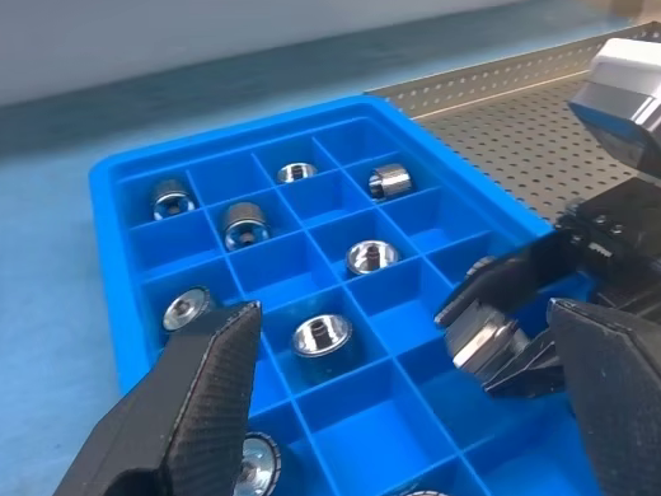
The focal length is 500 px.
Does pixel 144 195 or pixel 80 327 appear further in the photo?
pixel 144 195

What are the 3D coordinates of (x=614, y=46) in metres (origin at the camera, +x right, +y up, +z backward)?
(0.100, 0.071, -0.172)

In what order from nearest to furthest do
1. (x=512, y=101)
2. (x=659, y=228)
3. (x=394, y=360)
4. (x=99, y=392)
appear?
(x=659, y=228), (x=394, y=360), (x=99, y=392), (x=512, y=101)

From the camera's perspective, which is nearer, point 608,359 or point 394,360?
point 608,359

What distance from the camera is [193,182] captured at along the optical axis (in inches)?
15.07

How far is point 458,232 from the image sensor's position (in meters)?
0.337

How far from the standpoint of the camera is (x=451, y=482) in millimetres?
200

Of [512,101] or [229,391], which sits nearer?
[229,391]

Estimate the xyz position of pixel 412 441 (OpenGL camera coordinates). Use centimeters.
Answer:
(3.9, -9.2, -23.0)

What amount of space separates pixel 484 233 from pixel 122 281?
21.0 cm

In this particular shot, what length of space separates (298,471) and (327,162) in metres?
0.245

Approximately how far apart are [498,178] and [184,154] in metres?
0.255

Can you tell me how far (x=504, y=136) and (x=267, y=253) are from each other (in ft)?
0.936

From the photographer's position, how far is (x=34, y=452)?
0.848ft

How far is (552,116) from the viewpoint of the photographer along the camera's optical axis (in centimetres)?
50.7

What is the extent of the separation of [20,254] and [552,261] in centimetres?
37.8

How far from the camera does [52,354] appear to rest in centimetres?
31.0

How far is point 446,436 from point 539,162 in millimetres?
314

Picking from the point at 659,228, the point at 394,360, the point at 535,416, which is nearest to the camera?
the point at 659,228

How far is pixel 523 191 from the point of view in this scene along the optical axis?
0.405 metres

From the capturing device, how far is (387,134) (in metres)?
0.402

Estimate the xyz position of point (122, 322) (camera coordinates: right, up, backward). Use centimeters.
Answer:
(-10.3, -3.7, -24.9)

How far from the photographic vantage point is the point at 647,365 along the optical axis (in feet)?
0.228
